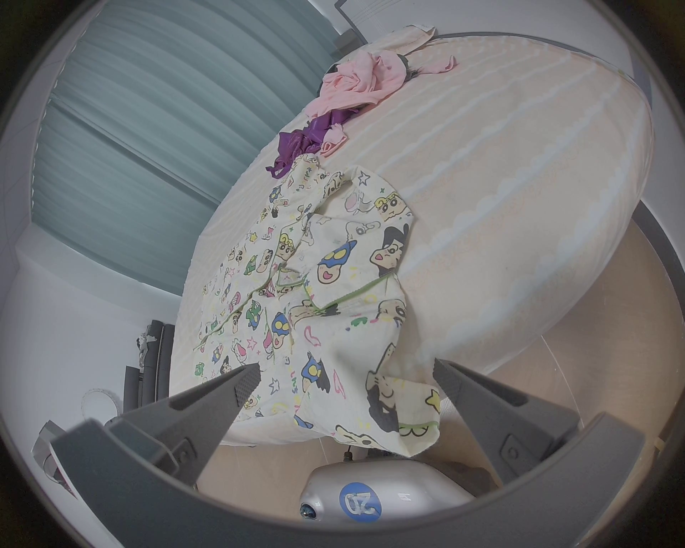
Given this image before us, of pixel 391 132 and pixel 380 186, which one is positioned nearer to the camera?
pixel 380 186

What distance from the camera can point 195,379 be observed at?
389 millimetres

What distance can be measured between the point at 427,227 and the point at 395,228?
3.2cm

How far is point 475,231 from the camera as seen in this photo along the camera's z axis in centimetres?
14.0

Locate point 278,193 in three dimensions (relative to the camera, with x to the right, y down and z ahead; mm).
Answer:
(-150, -191, 402)

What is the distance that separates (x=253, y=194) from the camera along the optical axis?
2.044 ft

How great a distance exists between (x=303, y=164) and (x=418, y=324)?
1.117 ft

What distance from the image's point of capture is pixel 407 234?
0.595 feet

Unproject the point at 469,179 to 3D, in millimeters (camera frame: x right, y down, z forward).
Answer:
(134, -99, 158)

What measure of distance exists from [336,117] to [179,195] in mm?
1683

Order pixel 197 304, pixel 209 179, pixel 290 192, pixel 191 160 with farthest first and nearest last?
pixel 209 179, pixel 191 160, pixel 197 304, pixel 290 192

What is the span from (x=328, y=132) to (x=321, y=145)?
49mm

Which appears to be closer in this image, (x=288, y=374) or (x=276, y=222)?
(x=288, y=374)

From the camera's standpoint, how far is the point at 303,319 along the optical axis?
0.172 m

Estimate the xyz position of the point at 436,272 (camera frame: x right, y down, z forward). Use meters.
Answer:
(0.083, -0.002, 0.151)

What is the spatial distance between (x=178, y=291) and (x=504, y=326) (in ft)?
9.679

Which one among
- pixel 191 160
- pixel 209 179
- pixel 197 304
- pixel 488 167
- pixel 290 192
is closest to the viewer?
pixel 488 167

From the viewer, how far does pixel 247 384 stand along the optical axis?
0.253 feet

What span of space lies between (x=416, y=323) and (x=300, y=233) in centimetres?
22.2

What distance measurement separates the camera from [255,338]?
266mm

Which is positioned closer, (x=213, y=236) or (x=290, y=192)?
(x=290, y=192)

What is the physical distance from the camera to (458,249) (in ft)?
0.477

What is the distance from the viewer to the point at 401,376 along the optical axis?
5.52 inches
